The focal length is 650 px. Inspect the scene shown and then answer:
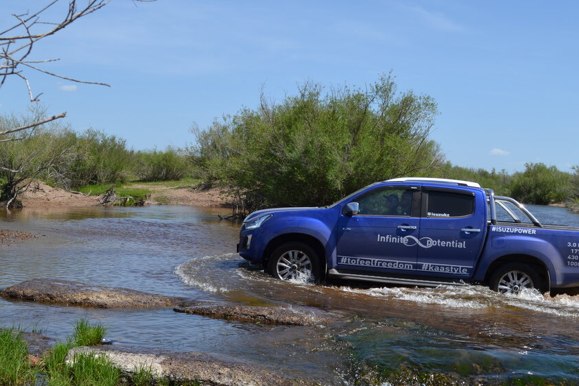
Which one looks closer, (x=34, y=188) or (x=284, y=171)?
(x=284, y=171)

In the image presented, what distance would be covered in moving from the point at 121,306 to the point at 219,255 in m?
6.11

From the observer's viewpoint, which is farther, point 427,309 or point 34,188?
point 34,188

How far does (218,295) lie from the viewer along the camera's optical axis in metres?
10.6

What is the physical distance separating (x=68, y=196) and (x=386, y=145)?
18997 millimetres

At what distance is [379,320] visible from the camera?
890 cm

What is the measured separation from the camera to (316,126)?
2660cm

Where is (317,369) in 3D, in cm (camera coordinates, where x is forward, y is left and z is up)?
(666, -28, -179)

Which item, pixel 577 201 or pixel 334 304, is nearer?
pixel 334 304

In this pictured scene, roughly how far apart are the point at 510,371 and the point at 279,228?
17.9 ft

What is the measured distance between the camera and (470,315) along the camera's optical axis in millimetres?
9661

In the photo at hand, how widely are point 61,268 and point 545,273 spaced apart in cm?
897

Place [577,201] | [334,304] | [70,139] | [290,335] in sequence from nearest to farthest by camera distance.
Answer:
[290,335], [334,304], [70,139], [577,201]

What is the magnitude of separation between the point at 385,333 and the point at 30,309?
4.79 meters

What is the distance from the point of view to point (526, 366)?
6.90 meters

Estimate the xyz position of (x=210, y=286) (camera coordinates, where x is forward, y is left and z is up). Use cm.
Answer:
(1122, 135, -161)

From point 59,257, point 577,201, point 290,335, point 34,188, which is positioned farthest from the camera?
point 577,201

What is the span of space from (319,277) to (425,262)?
72.1 inches

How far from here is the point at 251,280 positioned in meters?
11.7

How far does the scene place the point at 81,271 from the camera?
41.5ft

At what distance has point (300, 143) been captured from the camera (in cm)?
2614

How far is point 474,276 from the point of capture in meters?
10.8

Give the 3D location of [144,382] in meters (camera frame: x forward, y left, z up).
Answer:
(5.94, 1.31, -1.72)
